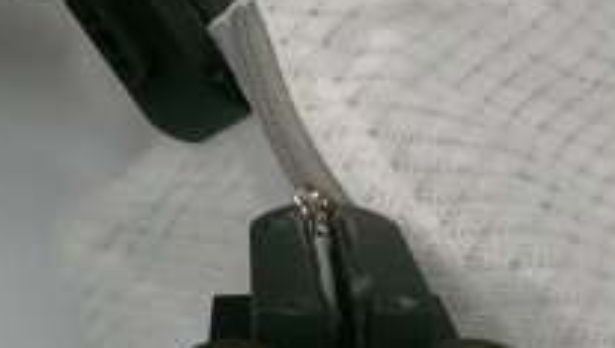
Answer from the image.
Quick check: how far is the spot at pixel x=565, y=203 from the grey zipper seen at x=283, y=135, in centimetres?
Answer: Around 6.6 centimetres
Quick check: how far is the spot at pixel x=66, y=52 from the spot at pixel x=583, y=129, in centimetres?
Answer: Around 15.3 centimetres
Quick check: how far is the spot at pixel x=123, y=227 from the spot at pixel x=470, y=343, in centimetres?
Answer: Around 11.1 centimetres
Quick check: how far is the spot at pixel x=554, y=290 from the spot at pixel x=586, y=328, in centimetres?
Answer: Around 1.0 centimetres
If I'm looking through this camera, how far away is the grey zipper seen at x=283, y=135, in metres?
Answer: Around 0.119 metres
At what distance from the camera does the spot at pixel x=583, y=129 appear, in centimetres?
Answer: Around 15.6 centimetres
